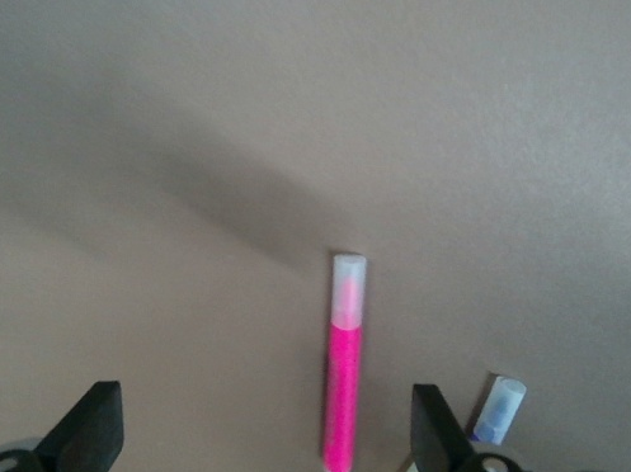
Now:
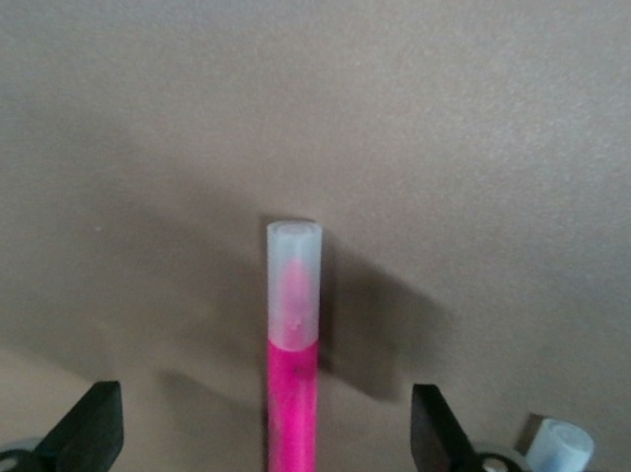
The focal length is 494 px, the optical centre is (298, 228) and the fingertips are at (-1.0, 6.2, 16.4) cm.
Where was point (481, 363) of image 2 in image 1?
[461, 340]
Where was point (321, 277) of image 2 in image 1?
[365, 289]
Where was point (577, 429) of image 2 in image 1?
[517, 382]
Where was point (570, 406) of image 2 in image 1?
[514, 367]
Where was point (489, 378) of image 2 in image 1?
[465, 350]
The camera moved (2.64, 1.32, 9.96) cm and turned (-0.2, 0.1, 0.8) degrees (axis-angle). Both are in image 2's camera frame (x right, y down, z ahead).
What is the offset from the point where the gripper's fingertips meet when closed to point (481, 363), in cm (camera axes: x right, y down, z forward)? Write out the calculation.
Same point in image 1: (461, 340)
Lens distortion: small
With the camera's turn undone = (461, 340) rotated by (0.2, -0.1, -0.8) degrees = (461, 336)
Parallax in y = 336 - 363 = -27 px
Pixels from centre = 336 - 228 = 108 px
Depth = (focal length * move down - pixels from centre * move ahead) / parallax = (494 * 1.32 - 108 * 9.96) / (-27) = (652.08 - 1075.68) / (-27) = -423.6 / (-27) = 15.7 cm
Right of the camera = (x - centre x) * depth / focal length = (481 - 298) * 15.7 / 494 = 5.8 cm
Down from the camera = (y - centre y) * depth / focal length = (363 - 228) * 15.7 / 494 = 4.3 cm
From the fingertips = (right, down, depth) - fingertips = (5.8, 4.3, 15.7) - (-1.0, 6.2, 16.4) = (6.8, -1.9, -0.7) cm
Is that point where the fingertips would close? no
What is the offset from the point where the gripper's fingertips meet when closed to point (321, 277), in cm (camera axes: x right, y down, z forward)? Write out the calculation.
Same point in image 1: (365, 289)
Lens distortion: small
With the camera's turn undone = (365, 289) rotated by (0.2, -0.1, -0.8) degrees = (365, 286)
Parallax in x = 365 - 321 = 44 px
Pixels from centre = 365 - 298 = 67 px
Depth = (focal length * move right - pixels from centre * move ahead) / parallax = (494 * 2.64 - 67 * 9.96) / 44 = (1304.16 - 667.32) / 44 = 636.84 / 44 = 14.5 cm
Right of the camera = (x - centre x) * depth / focal length = (321 - 298) * 14.5 / 494 = 0.7 cm
Down from the camera = (y - centre y) * depth / focal length = (277 - 228) * 14.5 / 494 = 1.4 cm
From the fingertips = (right, down, depth) - fingertips = (0.7, 1.4, 14.5) - (-1.0, 6.2, 16.4) = (1.7, -4.8, -1.9) cm
Is that point where the fingertips would close? no
